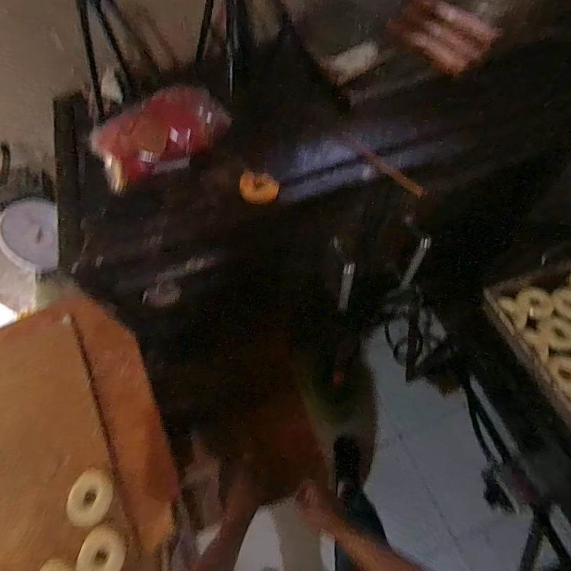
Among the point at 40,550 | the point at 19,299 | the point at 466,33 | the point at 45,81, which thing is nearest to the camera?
the point at 40,550

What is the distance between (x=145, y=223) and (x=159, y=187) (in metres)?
0.08

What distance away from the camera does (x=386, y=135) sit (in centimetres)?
73.4

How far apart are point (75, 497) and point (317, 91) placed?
3.294 feet

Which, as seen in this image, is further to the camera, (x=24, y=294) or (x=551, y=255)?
(x=24, y=294)

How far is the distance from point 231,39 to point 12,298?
1.42 meters

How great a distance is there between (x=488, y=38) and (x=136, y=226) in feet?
2.71

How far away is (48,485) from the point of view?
71.9 centimetres

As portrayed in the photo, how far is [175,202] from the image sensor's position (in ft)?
2.45

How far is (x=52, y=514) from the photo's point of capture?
685 millimetres

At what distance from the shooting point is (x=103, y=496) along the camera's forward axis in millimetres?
689

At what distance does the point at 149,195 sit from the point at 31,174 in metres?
0.48

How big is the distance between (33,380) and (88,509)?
0.34 m

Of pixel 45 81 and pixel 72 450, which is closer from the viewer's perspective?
pixel 72 450

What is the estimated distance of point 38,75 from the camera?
96.7 centimetres

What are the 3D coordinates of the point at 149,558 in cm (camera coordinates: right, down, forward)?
(-26.8, 53.8, 67.0)

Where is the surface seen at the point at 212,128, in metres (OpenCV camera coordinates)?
(-0.156, -0.332, 0.721)

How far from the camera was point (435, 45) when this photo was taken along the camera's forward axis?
75.7cm

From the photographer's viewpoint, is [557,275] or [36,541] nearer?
[36,541]

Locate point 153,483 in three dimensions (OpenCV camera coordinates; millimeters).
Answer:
(-277, 416, 713)

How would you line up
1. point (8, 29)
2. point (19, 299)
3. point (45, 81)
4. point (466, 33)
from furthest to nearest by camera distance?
point (19, 299) → point (45, 81) → point (8, 29) → point (466, 33)

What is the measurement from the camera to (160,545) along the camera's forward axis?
0.69m

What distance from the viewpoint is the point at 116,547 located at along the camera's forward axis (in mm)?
650
